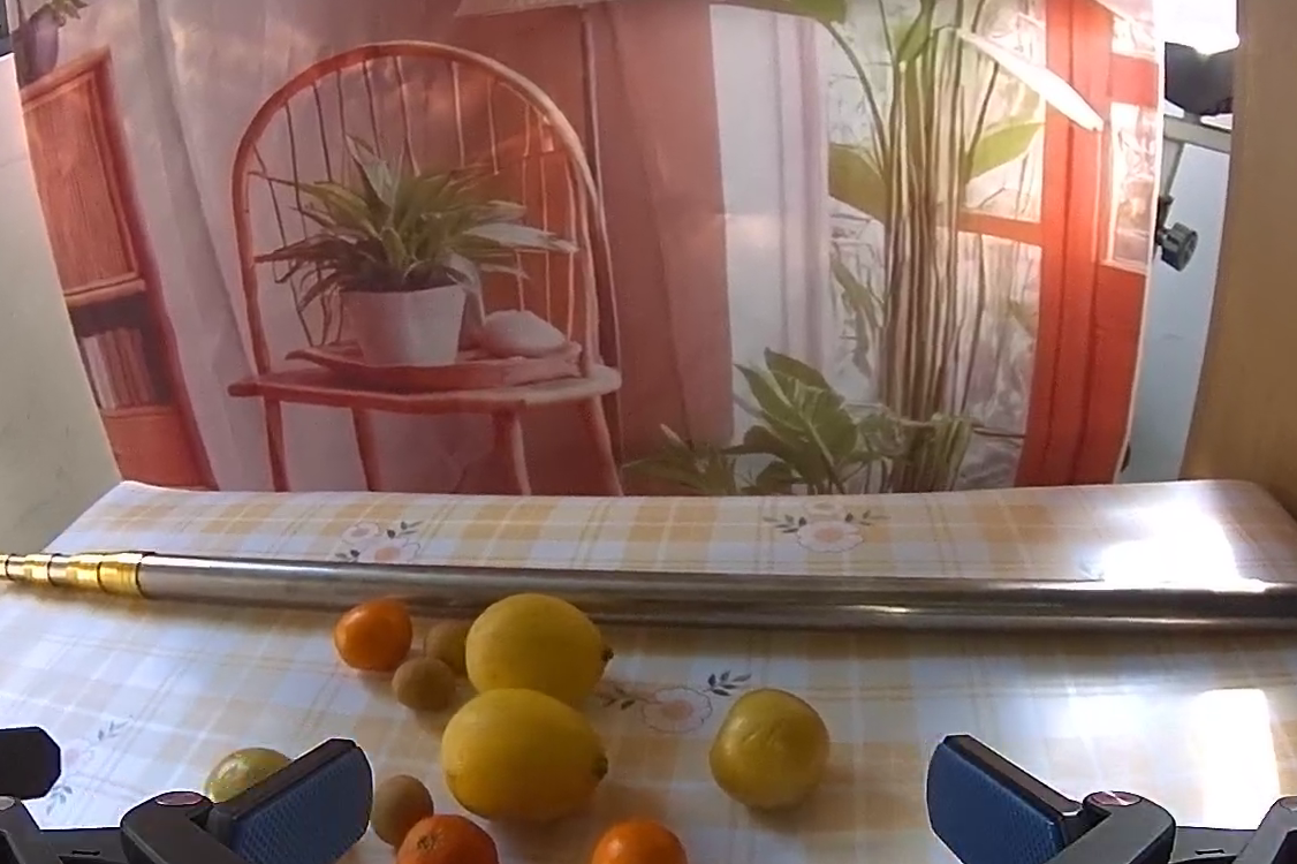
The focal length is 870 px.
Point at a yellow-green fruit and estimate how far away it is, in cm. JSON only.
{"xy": [518, 753], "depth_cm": 31.5}
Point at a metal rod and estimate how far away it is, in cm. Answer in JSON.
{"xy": [628, 598], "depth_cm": 43.2}
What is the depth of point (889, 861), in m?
0.308
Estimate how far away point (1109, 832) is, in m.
0.080
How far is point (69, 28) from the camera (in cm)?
69.1
